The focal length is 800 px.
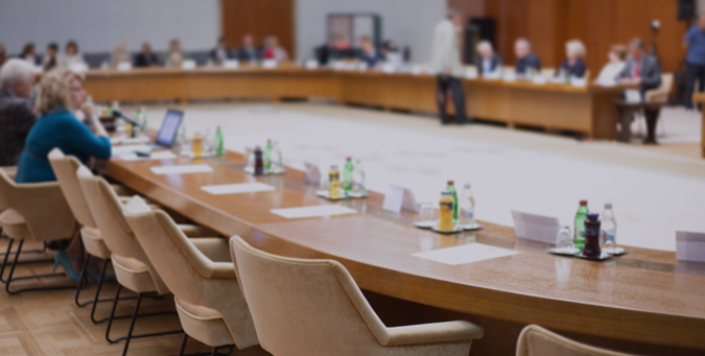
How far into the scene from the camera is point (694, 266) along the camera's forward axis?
250 centimetres

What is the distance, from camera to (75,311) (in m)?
4.05

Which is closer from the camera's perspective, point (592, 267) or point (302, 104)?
point (592, 267)

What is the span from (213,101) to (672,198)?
11.1m

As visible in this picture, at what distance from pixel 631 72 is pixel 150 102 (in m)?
9.56

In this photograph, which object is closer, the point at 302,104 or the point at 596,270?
the point at 596,270

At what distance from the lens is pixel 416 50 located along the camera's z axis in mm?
19050

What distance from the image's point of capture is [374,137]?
10.5m

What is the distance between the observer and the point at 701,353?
2.23m

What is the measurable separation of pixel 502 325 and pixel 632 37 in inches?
535

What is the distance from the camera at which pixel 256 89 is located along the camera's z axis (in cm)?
1564

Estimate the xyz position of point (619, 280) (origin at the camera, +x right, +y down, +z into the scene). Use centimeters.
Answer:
(79, 30, 235)

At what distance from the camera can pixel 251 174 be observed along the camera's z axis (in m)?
4.31

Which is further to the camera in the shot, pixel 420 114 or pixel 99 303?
pixel 420 114

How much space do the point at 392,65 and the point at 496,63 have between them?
6.39 feet

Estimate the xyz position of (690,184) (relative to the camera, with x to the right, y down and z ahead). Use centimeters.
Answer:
(296, 5, 701)

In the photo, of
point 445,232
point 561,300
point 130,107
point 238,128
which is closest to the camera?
point 561,300

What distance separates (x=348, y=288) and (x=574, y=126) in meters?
8.47

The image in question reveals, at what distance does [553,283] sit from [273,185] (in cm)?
195

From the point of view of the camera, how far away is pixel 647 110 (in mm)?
9420

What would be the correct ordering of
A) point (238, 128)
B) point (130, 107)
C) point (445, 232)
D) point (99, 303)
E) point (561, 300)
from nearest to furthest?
point (561, 300)
point (445, 232)
point (99, 303)
point (238, 128)
point (130, 107)

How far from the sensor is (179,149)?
5321 mm

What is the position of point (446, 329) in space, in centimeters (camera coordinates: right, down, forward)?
(26, 42, 225)
